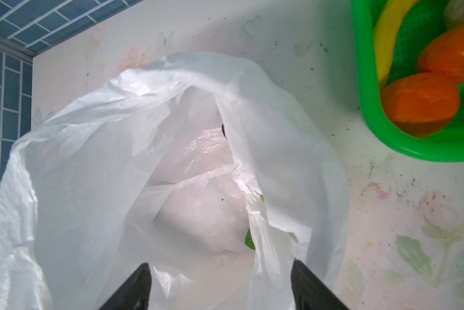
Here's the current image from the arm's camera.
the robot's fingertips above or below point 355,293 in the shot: above
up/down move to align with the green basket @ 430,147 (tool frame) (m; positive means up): 0.028
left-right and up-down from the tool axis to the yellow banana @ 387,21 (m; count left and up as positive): (-0.219, 0.139)
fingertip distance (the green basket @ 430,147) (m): 0.221
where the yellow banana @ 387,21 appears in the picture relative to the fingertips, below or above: above
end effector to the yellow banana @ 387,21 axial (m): 0.219
